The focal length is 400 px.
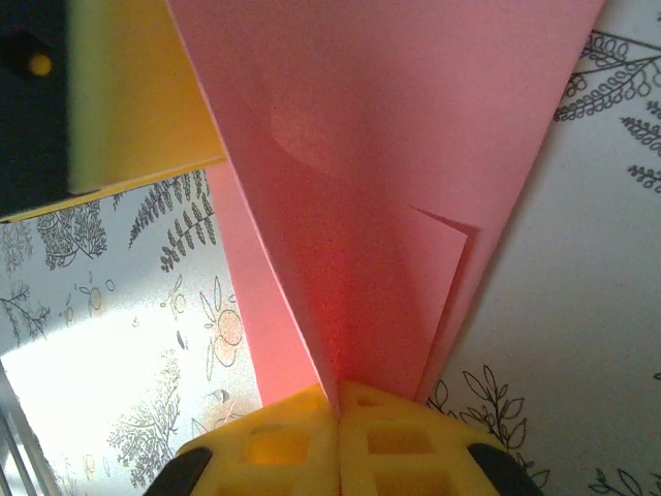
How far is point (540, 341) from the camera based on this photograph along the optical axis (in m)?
0.072

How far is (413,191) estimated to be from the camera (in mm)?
86

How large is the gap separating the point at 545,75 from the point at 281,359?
0.284 feet

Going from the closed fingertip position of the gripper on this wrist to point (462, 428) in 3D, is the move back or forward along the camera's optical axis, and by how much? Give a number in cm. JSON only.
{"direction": "back", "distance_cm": 2.5}

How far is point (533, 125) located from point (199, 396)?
118 mm

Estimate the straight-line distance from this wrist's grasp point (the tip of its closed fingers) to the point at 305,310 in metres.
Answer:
0.022

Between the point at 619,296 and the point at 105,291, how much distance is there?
167 millimetres

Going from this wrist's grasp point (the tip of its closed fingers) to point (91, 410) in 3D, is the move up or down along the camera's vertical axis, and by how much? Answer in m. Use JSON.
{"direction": "down", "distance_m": 0.034}

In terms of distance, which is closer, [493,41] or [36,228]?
[493,41]

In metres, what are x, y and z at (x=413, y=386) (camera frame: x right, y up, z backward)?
(0.017, -0.030, -0.087)

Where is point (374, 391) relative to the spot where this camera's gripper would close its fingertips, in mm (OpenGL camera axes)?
(7, 6, 11)

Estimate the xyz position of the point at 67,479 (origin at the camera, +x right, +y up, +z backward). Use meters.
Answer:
(-0.123, -0.108, -0.185)

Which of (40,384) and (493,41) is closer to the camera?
(493,41)

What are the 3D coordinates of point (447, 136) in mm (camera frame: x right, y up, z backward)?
(23, 23, -82)

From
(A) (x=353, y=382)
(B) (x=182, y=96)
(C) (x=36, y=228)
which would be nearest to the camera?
(B) (x=182, y=96)

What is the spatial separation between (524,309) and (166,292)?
0.362 ft

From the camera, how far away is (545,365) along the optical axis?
0.234 ft

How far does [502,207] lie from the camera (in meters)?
0.076

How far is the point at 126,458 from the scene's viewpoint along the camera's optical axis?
0.154 metres

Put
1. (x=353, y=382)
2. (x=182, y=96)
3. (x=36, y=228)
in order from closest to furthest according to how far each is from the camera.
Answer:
1. (x=182, y=96)
2. (x=353, y=382)
3. (x=36, y=228)

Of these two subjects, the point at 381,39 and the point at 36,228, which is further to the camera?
the point at 36,228

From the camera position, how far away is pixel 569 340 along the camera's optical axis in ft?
0.227

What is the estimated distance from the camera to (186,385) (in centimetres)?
13.1

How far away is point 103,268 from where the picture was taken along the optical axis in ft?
0.525

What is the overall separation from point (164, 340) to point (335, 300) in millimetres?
74

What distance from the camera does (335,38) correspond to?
93mm
